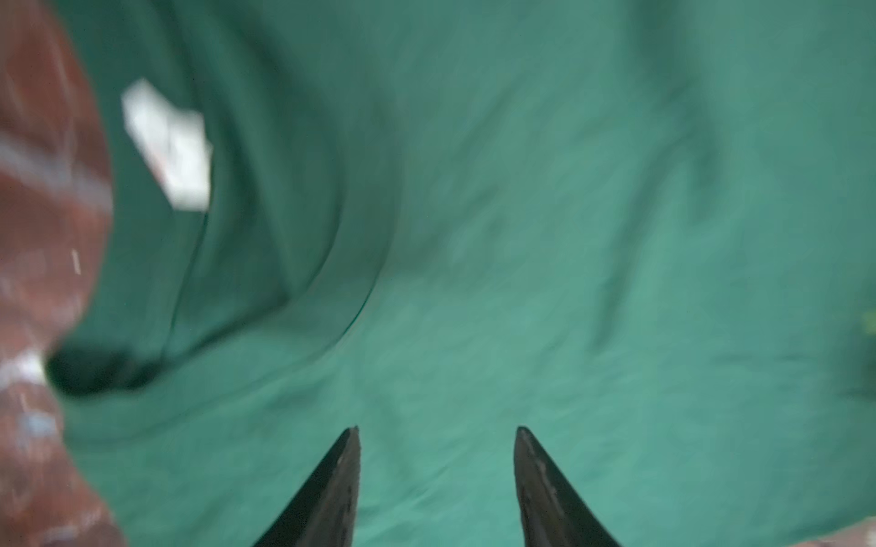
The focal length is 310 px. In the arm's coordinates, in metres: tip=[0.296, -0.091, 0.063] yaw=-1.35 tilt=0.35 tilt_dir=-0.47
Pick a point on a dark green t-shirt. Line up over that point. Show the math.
Dark green t-shirt: pixel (539, 217)
Where the gripper would land: (405, 357)
Gap right in the image ~ 0.067 m
Gap up in the image ~ 0.063 m
Image right, in the arm's axes = (cos(yaw), sin(yaw)) = (cos(-1.35), sin(-1.35)) = (0.219, -0.976)
Image up, in the arm's axes = (-sin(yaw), cos(yaw)) = (0.976, 0.219)
Move = gap right * image right + gap up * image up = 0.067 * (0.219, -0.976) + 0.063 * (0.976, 0.219) = (0.076, -0.052) m
New position = tip + move = (0.296, -0.091) + (0.076, -0.052) = (0.372, -0.143) m
Distance to move = sqrt(0.076**2 + (-0.052)**2) = 0.092 m
Lined up already (within 0.02 m)? 0.092 >= 0.02, so no
